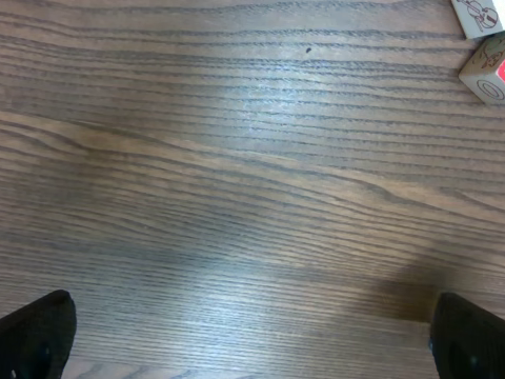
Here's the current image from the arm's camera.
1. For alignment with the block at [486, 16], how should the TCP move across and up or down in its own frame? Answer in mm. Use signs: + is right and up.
[133, 76]
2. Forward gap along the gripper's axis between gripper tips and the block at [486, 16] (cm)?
14.1
